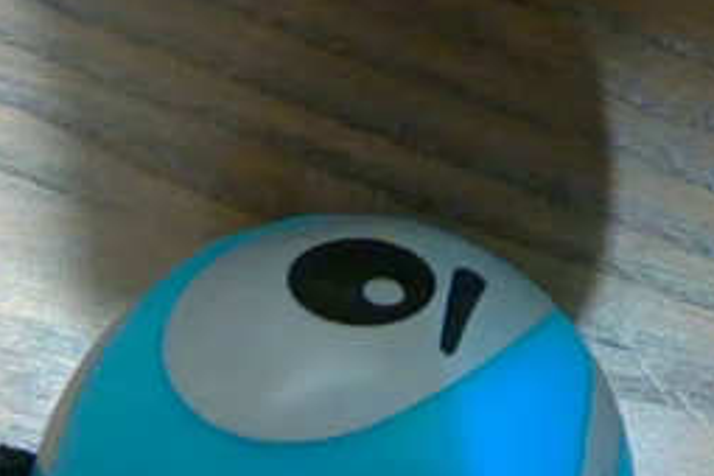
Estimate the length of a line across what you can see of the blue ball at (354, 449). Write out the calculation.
Actual span ≈ 5.1 cm
Opposite edges: (43, 449), (625, 449)
Span in the image = 625 - 43 = 582 px
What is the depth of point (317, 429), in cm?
7.0
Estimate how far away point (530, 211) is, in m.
0.12
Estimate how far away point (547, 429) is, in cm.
7.7
